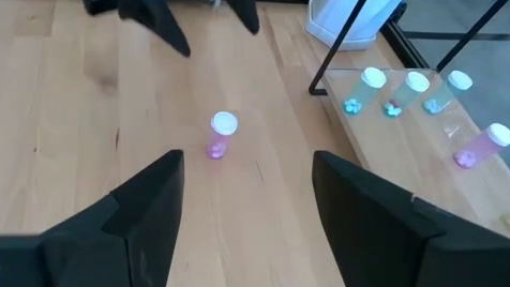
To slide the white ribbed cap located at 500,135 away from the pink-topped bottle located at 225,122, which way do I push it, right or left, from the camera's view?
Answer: right
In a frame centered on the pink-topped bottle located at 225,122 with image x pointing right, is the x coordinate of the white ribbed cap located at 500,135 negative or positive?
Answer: positive
